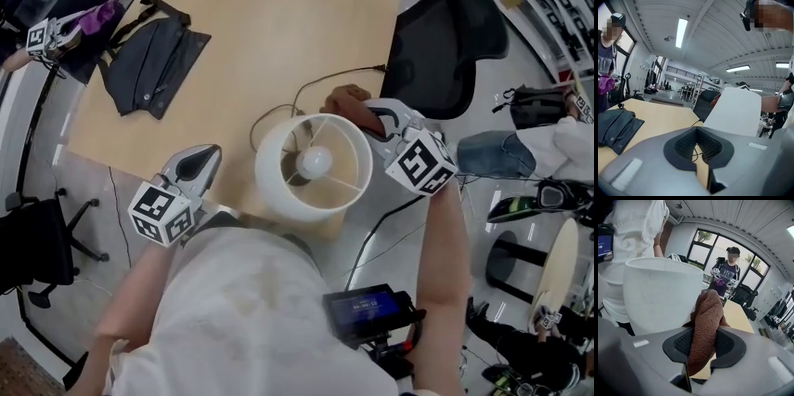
what is distance of the surface at (x=667, y=255) to the camera
Measure in cm. About 231 cm
depth from camera for the surface at (x=693, y=256)
Measure in cm. About 224 cm
Which has the larger distance to the camera, the surface at (x=698, y=247) or the surface at (x=740, y=265)? The surface at (x=698, y=247)
How far from the camera would you say the surface at (x=708, y=273) is? Measure in cm. About 235 cm
Tell me the distance from the viewpoint to the surface at (x=751, y=259). Measure in cm. About 142 cm
Please verify whether the lens is less than 110 cm from the surface at (x=740, y=279). Return a boolean. False
how far apart the surface at (x=708, y=273) and the surface at (x=751, y=259)
Measure in cm. About 197 cm
